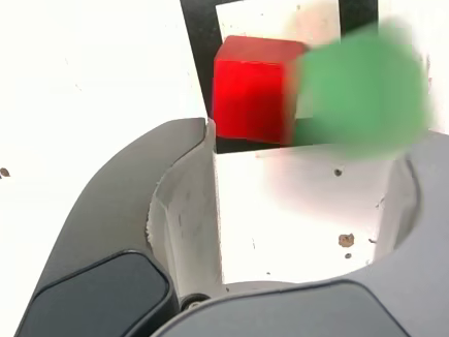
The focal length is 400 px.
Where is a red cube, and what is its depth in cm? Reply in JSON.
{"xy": [253, 98], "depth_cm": 18.9}
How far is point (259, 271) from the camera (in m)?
0.30
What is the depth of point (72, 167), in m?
0.28
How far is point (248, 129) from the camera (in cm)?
19.7
